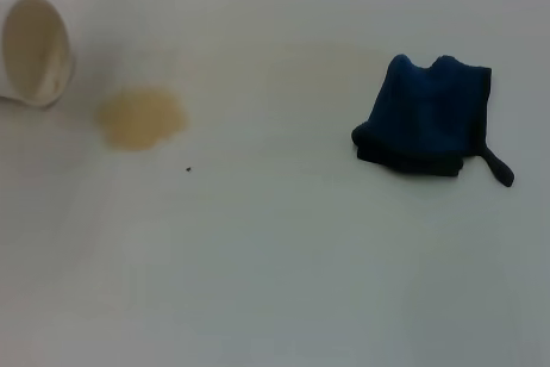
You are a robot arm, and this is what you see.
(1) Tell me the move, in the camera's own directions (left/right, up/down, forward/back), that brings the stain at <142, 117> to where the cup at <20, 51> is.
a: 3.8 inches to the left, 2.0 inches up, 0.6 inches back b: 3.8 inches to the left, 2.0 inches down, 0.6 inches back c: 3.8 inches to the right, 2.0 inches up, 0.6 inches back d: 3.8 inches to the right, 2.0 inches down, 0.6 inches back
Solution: a
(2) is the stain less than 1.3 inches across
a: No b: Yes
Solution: a
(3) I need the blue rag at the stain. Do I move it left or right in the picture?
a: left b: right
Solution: a
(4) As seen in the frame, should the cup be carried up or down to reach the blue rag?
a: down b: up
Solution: a
